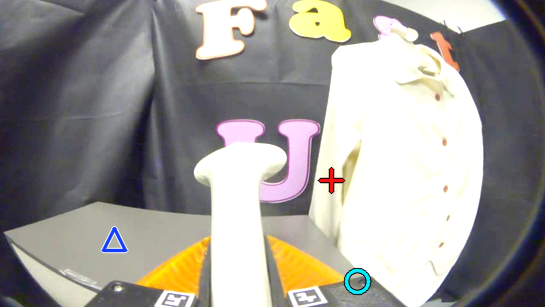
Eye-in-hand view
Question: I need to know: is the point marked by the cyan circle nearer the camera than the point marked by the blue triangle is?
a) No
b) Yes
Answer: b)

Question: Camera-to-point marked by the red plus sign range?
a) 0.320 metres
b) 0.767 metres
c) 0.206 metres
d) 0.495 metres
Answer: a)

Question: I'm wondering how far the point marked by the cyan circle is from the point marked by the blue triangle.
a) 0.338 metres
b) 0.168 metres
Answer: a)

